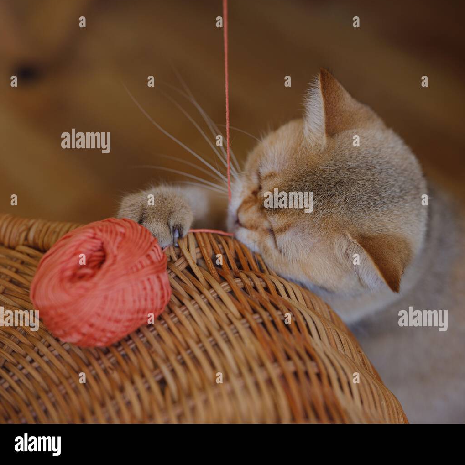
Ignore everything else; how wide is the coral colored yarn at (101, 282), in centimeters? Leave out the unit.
6.3

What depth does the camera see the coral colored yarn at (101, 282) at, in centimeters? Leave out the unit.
35.3

